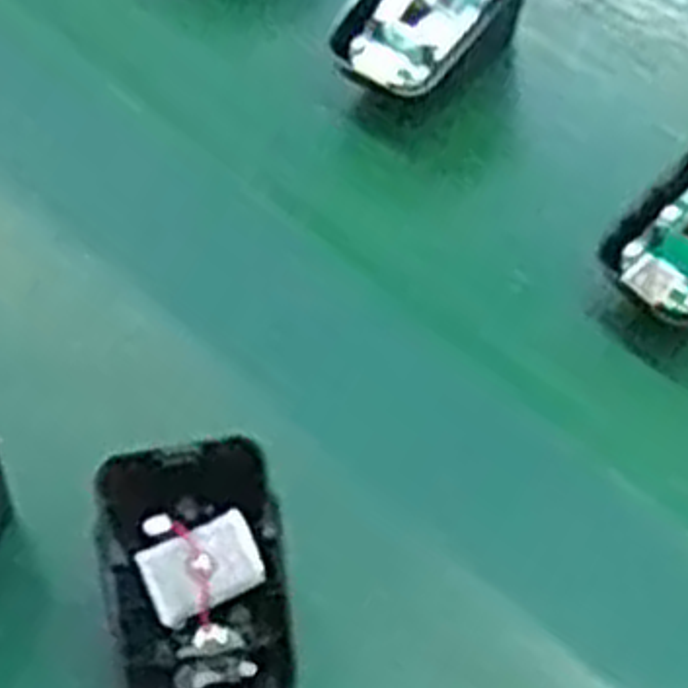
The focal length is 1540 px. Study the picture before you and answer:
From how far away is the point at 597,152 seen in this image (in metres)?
0.53

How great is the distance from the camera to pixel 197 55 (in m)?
0.56

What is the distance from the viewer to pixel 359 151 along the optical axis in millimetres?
528

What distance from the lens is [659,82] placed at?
1.762 feet

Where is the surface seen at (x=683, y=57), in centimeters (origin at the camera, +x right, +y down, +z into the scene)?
(11.6, -9.7, 54.2)

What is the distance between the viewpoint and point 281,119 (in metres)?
0.54

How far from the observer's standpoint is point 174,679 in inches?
14.79

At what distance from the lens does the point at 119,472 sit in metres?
0.38

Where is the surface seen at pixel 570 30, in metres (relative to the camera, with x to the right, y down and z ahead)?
(0.078, -0.108, 0.549)

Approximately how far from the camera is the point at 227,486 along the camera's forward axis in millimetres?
387

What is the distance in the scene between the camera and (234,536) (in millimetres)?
388

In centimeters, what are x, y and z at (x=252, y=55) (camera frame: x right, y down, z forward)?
(-3.2, -10.1, 55.9)
